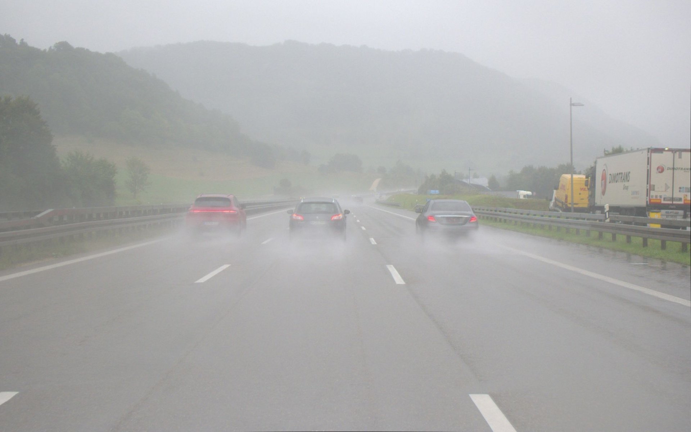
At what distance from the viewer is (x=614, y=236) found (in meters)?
40.2

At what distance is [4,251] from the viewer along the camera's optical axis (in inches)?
1074

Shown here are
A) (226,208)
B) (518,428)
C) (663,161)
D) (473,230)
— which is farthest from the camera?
(663,161)

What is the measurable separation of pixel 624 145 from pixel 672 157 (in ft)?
8.04

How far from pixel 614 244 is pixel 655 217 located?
26.1 metres

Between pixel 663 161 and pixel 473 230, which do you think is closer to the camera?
pixel 473 230

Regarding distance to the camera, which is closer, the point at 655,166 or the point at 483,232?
the point at 483,232

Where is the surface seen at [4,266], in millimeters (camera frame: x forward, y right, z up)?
(25179, -6916, -1110)

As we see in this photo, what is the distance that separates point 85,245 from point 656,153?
3627 cm

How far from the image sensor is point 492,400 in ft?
30.2

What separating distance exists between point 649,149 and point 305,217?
3004cm

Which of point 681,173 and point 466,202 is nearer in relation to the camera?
point 466,202

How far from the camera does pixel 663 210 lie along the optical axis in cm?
6141

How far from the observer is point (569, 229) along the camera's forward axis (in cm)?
4871

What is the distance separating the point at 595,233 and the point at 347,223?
1110 centimetres

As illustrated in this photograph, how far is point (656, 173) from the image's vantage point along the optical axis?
61436 mm

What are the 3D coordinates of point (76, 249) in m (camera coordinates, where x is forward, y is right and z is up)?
(31.52, -6.81, -0.96)

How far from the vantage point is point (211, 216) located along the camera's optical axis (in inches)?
1675

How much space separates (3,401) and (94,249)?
80.6 feet

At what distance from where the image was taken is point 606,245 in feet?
123

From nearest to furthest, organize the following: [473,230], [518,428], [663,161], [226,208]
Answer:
[518,428] → [473,230] → [226,208] → [663,161]

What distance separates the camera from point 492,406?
29.5 ft

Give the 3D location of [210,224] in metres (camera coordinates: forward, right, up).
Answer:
(42.14, -4.55, -0.44)
